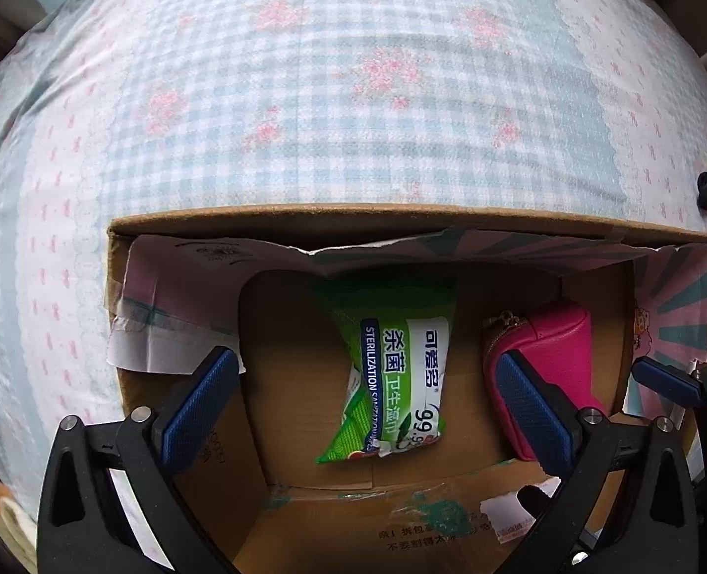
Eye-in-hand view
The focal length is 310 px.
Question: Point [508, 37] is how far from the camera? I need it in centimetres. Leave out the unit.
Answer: 16.6

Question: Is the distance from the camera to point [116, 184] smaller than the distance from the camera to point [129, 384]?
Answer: no

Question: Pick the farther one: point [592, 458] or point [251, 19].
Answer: point [251, 19]

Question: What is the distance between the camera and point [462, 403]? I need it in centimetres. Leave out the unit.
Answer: 17.8

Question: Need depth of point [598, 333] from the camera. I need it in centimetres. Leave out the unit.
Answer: 17.8

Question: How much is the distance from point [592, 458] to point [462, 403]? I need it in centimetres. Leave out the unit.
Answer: 13.5

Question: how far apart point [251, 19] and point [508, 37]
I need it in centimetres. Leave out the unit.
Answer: 21.6

